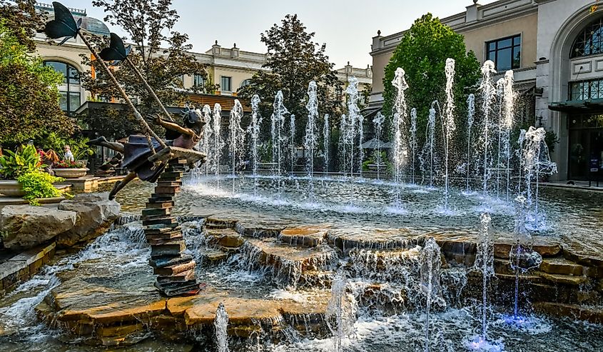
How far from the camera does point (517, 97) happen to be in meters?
23.3

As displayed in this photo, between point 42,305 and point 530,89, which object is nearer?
point 42,305

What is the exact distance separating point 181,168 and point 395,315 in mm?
3355

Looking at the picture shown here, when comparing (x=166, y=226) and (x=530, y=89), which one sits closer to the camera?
(x=166, y=226)

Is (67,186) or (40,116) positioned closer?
(67,186)

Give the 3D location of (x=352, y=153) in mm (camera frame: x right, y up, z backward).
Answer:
(3260, 1449, -28125)

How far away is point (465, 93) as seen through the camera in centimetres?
2289

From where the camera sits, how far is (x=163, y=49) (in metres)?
36.2

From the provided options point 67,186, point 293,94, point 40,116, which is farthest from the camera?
point 293,94

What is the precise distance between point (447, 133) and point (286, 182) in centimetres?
835

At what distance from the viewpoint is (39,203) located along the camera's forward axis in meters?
9.27

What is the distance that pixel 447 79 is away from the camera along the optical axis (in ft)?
64.2

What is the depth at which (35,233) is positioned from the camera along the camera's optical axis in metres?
7.43

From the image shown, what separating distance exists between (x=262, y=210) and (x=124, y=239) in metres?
3.07

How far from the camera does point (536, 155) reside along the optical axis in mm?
20891

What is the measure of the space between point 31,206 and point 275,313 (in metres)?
5.54

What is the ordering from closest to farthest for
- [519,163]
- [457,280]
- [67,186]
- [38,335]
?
[38,335] → [457,280] → [67,186] → [519,163]

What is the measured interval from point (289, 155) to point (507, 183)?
50.6 feet

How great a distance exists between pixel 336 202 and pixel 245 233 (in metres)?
4.61

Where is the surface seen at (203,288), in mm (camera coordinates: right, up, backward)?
(-1264, -1438, -5688)

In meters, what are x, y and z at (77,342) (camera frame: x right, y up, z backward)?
(-2.37, -1.76, -4.68)

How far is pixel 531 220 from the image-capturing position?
8906 mm

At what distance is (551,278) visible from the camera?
576cm
